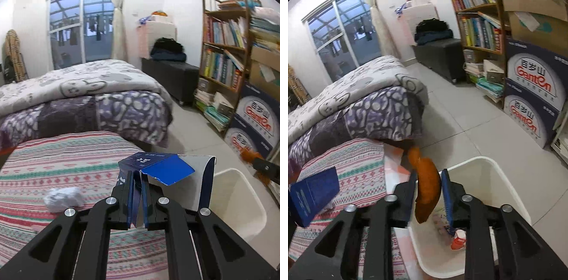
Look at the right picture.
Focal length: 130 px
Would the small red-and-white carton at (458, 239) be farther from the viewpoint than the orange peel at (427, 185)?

yes

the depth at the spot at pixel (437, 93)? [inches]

43.3 inches

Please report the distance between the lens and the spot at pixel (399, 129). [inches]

18.8 inches

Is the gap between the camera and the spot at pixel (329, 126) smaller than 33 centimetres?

no

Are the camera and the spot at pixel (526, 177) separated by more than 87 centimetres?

no

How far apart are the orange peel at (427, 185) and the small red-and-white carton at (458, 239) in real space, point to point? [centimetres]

34.5 centimetres

